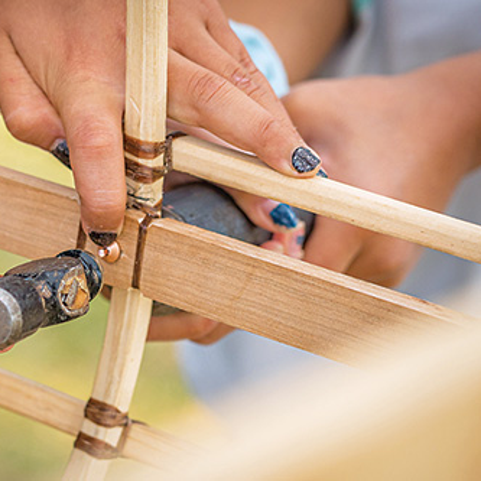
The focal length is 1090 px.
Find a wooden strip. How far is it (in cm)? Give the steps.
Location: (282, 295)
Edges: (146, 257), (467, 324)
Span in the image = sqrt((467 - 146)^2 + (324 - 257)^2) = 328 px
Actual span ≈ 11.8 cm
Depth = focal length * actual span / span in the image = 1090 * 11.8 / 328 = 39.2 cm
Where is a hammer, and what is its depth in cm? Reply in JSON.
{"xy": [26, 295], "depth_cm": 34.0}
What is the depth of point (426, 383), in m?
0.245
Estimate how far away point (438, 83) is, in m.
0.556
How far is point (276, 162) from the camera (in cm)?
38.8
